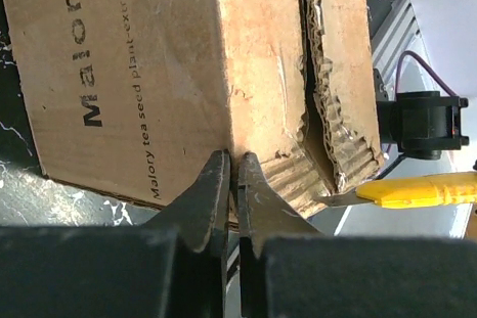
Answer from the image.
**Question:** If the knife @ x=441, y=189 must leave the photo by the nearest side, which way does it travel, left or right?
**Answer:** right

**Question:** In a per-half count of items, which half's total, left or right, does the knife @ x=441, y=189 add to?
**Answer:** right

